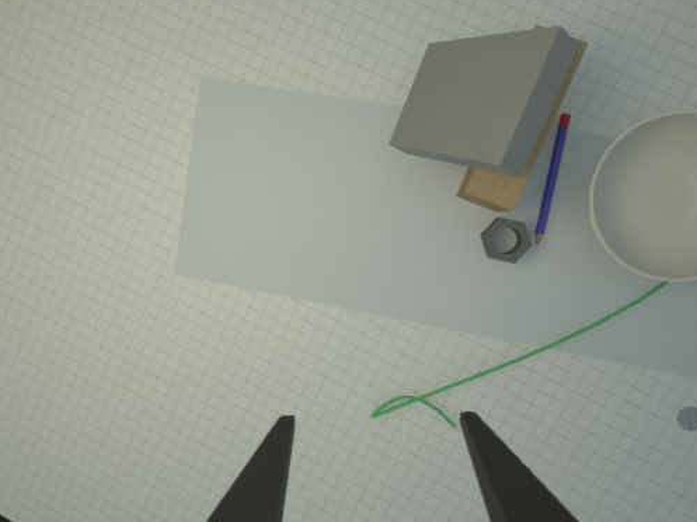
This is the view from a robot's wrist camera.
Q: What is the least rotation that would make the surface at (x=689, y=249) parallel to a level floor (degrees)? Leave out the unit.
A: 44
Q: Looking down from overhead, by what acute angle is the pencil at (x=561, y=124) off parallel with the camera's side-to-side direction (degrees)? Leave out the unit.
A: 80
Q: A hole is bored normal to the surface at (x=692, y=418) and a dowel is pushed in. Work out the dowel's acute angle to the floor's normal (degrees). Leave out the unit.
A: 0
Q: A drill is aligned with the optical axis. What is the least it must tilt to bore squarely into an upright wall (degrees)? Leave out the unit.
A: 80
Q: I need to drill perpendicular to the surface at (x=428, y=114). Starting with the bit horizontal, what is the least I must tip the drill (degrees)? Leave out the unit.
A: 40
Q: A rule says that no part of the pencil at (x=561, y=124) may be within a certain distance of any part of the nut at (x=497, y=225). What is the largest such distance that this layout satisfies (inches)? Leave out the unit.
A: 0.3
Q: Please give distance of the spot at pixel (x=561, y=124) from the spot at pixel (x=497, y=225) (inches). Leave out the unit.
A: 4.3
